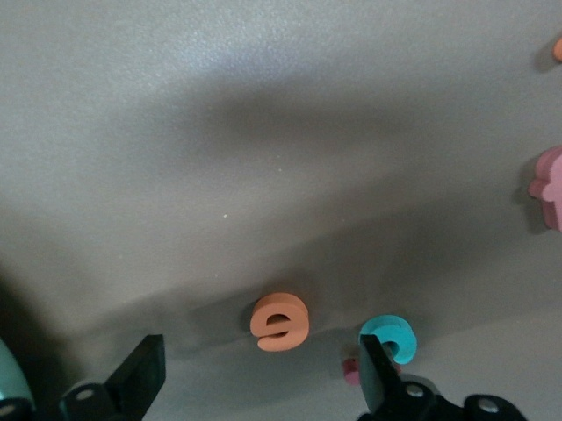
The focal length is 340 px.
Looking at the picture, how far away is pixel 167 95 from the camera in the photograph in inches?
4.72

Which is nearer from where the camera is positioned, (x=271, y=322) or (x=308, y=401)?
(x=271, y=322)

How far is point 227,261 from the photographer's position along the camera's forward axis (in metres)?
0.14

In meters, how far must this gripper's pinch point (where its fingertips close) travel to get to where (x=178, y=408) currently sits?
0.06

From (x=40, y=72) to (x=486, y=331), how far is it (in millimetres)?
208

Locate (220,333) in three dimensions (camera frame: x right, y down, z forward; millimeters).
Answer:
(-29, 55, 156)

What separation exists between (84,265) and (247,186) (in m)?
0.08

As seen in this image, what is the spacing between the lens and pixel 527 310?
0.15 metres

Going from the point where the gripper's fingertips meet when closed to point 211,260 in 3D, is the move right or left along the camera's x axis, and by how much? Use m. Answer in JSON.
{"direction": "left", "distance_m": 0.020}

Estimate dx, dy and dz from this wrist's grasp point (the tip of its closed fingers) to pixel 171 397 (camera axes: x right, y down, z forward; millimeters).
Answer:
(-46, 30, 5)

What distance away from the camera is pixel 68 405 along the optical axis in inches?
3.91

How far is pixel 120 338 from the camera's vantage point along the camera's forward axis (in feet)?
0.51

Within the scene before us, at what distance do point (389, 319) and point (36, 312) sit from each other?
157 mm

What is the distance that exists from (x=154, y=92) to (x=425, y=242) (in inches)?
4.67

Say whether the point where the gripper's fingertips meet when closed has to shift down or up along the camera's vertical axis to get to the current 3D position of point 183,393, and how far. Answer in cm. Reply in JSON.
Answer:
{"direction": "down", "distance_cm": 2.7}

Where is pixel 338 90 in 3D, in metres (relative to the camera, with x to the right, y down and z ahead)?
(0.019, -0.043, 0.119)

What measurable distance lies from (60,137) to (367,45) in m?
0.12

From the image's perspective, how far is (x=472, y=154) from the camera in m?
0.13

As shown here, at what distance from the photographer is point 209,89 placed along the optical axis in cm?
11.9

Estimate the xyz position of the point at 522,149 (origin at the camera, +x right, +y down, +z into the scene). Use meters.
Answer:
(0.089, -0.024, 0.125)

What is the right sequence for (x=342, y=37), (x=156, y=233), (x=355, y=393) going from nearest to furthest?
1. (x=342, y=37)
2. (x=156, y=233)
3. (x=355, y=393)

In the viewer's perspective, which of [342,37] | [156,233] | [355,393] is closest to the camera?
[342,37]

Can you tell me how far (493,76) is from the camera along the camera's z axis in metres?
0.12

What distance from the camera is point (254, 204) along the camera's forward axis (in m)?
0.13

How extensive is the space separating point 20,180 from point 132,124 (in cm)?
5.2

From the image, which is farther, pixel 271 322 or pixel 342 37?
pixel 271 322

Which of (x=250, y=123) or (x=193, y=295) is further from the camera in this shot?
(x=193, y=295)
